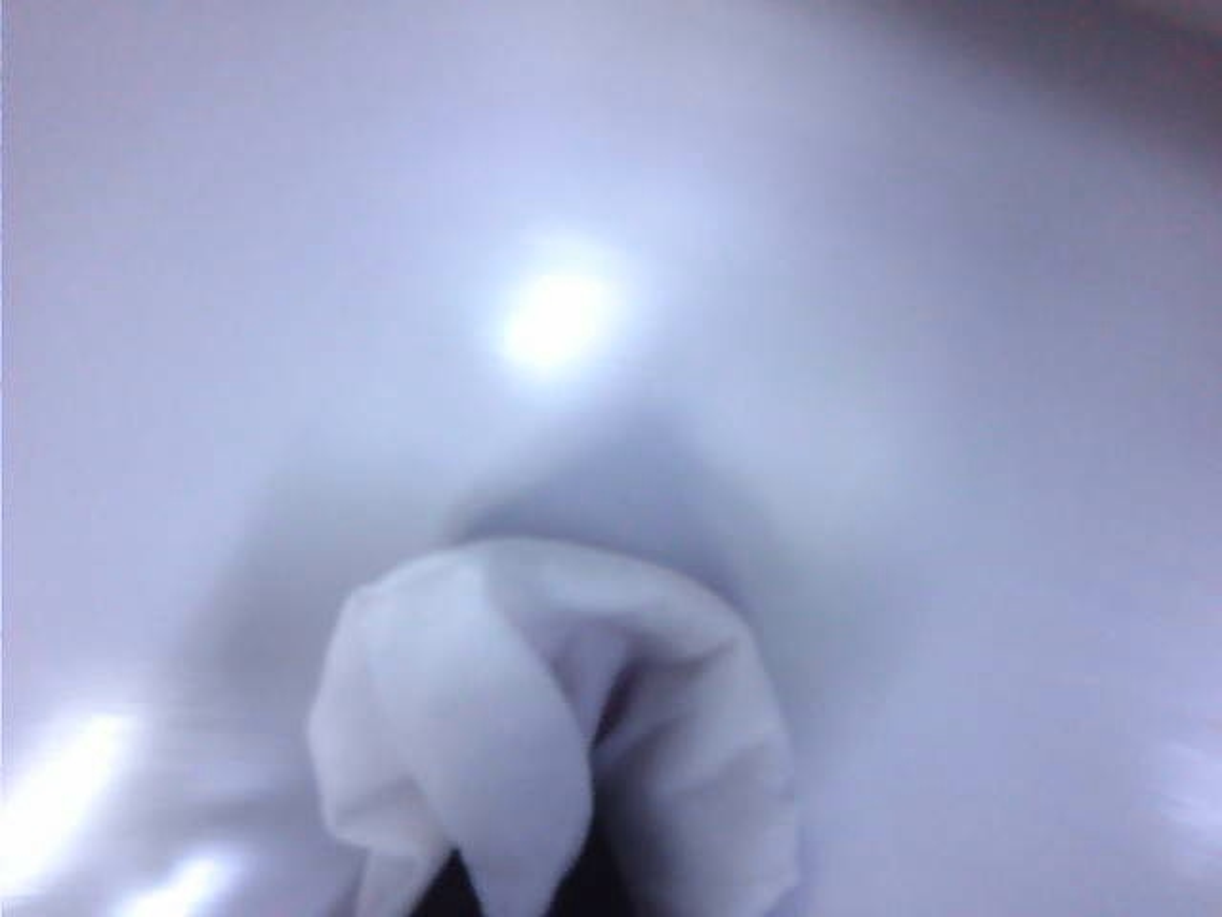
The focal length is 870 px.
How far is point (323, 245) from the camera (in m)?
0.111
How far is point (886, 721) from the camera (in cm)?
11.2
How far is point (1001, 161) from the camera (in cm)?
10.6
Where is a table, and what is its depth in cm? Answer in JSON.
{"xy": [917, 383], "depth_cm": 10.8}
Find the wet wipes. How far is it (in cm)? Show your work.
Pixel: (554, 717)
Endpoints: (310, 727), (787, 727)
Size in the image = 787 - 310 = 477 px
True size ≈ 6.0 cm
Distance = focal length × true size / size in the image = 870 × 6.0 / 477 = 10.9 cm
